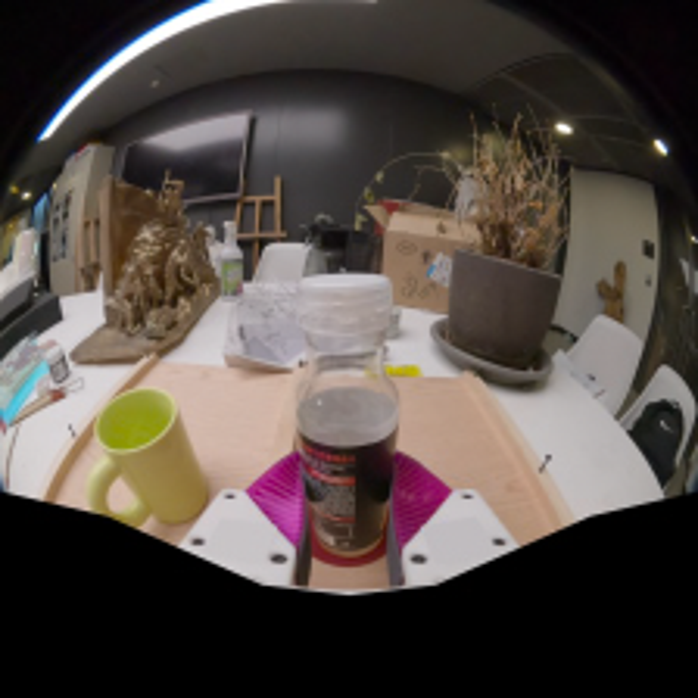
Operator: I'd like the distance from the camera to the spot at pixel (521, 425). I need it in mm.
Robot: 317
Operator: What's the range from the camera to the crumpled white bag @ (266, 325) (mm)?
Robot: 537
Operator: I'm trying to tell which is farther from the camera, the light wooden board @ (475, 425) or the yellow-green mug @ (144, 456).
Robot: light wooden board
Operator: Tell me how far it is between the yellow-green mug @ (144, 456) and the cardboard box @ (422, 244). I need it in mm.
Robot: 730
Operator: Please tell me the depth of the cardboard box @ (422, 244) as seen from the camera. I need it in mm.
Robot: 679
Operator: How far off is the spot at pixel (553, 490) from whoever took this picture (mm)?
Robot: 188
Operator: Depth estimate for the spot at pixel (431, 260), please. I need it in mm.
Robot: 691
